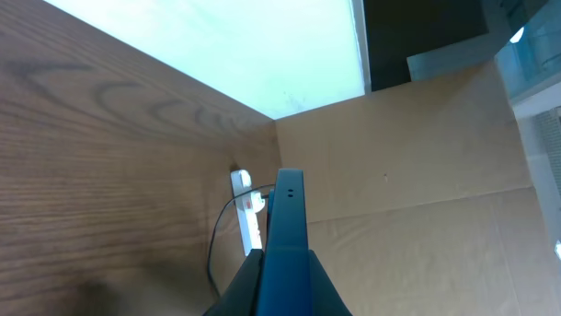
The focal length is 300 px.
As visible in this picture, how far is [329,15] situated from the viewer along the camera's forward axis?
1.690 ft

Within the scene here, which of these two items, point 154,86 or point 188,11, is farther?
point 154,86

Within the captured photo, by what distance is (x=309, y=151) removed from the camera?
1.099 meters

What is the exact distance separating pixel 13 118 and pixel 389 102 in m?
0.960

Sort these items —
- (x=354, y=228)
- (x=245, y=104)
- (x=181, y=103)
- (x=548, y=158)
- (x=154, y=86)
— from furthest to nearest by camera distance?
(x=548, y=158), (x=354, y=228), (x=245, y=104), (x=181, y=103), (x=154, y=86)

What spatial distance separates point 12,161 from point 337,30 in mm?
527

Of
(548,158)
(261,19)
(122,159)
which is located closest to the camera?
(122,159)

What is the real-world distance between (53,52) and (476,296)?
1.150 meters

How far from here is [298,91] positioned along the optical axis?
89.4cm

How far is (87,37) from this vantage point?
42.6cm

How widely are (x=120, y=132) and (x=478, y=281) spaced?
1.028m

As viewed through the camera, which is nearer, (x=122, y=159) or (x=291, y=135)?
(x=122, y=159)

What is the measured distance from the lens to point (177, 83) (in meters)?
0.613

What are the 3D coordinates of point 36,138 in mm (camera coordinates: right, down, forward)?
(-268, -21, 329)

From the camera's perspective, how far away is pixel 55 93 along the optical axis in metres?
0.362

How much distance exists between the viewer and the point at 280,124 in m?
1.151

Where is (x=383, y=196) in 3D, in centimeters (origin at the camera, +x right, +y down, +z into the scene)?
(34.3, 12.9, 99.5)

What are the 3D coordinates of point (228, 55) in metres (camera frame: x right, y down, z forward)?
(-0.105, -0.206, 0.603)

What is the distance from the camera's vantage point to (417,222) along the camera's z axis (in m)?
0.952

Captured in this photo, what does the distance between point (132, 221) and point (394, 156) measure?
0.820 meters

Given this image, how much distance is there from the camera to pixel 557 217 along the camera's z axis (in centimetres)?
269.7

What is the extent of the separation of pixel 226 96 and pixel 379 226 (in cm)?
64.3

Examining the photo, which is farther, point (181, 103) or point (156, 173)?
point (181, 103)
